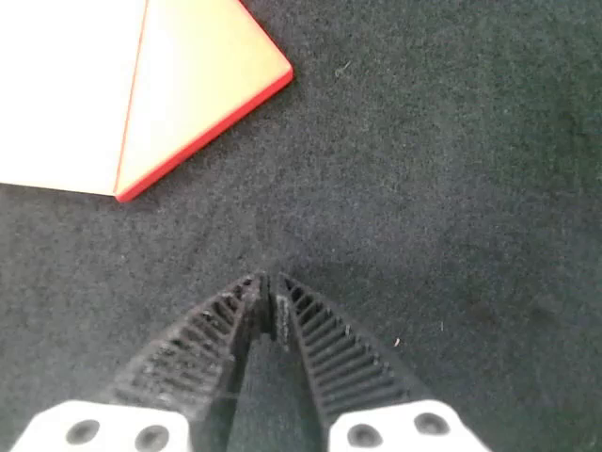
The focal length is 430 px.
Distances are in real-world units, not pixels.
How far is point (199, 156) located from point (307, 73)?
0.052m

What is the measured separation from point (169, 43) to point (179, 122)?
30mm

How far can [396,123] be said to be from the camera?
0.534 feet

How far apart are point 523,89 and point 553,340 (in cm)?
9.2

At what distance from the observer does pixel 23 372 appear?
0.142m

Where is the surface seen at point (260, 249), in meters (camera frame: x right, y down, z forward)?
(-0.013, 0.011, 0.158)

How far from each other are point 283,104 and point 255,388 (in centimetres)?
10.4

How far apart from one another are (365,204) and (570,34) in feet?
0.337

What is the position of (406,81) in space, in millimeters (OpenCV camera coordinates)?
(43, -53, 165)

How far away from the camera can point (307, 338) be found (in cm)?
10.1

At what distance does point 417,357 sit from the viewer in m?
0.143

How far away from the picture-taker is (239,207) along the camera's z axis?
0.533 feet

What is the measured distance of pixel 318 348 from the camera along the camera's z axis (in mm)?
98

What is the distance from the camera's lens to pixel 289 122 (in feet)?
0.538

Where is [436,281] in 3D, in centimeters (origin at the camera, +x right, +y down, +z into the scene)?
(5.1, 2.2, 15.4)

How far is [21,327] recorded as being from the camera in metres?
0.149

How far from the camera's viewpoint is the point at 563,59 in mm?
162

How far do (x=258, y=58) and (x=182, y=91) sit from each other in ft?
0.098
